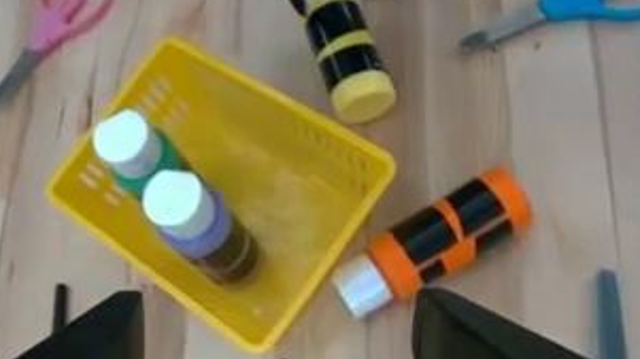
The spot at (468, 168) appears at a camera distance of 382 millimeters.
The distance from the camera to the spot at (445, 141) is 390 millimeters.
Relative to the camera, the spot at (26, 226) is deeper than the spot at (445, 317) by 316 millimeters.
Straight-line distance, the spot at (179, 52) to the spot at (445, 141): 154 millimeters.
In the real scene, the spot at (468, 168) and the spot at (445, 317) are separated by 293 millimeters, point to point.
